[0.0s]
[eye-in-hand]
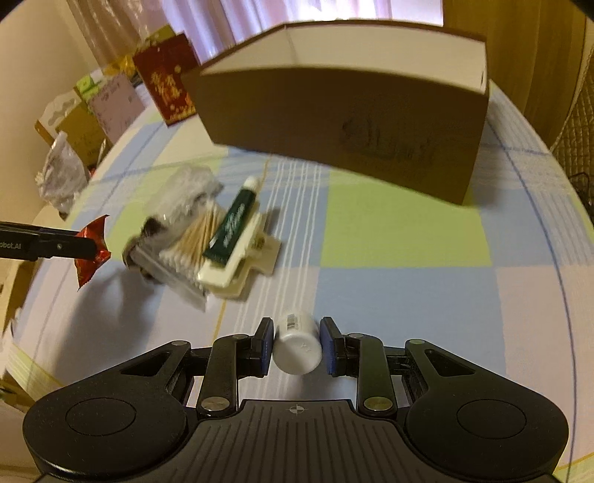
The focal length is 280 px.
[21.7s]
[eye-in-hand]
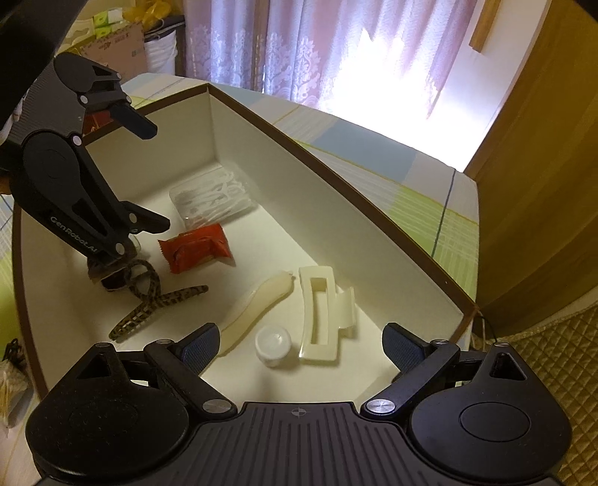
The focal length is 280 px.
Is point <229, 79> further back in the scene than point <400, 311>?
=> Yes.
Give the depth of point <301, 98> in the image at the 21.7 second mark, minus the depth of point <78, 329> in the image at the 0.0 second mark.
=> 1015mm.
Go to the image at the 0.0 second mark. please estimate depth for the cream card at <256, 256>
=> 223mm.
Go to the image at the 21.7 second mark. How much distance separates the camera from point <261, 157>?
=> 257mm.
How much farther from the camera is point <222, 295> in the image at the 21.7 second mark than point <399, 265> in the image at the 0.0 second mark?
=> 50mm.
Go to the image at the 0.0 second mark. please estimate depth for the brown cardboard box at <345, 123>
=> 225mm.
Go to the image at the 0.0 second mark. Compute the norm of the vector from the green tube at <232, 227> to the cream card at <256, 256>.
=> 31mm.
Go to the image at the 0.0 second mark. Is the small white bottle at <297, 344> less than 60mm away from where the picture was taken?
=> No.
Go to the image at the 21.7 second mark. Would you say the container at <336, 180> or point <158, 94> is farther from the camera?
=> Point <158, 94>.
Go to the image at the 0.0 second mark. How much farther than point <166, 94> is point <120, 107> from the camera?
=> 603mm.
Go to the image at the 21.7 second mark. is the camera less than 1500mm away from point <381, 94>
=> Yes.
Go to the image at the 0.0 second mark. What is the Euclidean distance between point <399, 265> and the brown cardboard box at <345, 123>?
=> 133mm.
